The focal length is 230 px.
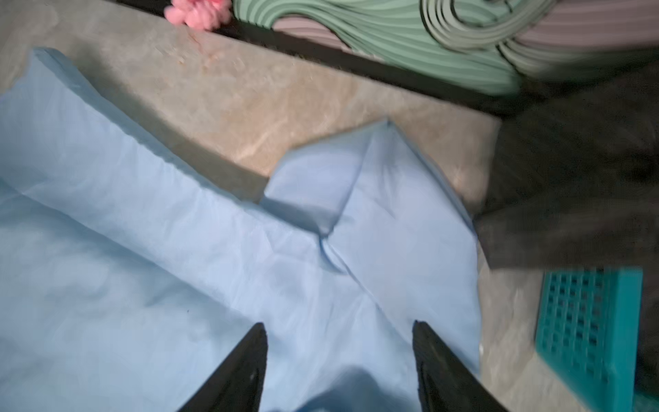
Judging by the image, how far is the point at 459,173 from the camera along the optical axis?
0.904ft

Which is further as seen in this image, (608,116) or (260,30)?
(260,30)

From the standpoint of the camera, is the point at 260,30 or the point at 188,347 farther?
the point at 260,30

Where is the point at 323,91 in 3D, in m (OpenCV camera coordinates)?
(-0.018, -0.128, 0.284)

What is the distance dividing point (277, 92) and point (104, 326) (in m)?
0.298

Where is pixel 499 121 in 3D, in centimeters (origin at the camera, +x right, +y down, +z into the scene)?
(20.1, -9.5, 28.9)

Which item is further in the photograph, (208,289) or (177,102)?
(177,102)

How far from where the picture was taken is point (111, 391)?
228 mm

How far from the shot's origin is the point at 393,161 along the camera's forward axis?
25.3cm

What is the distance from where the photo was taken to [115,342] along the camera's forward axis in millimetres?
234

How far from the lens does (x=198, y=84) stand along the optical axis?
11.00 inches

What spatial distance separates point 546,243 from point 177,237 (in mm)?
340

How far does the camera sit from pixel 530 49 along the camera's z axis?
251 mm

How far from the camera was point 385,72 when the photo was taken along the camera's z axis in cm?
30.3

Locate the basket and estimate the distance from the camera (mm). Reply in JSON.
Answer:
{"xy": [588, 321], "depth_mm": 191}

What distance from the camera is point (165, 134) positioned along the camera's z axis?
0.882 feet

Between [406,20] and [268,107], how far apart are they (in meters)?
0.181

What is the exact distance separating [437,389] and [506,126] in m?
0.297
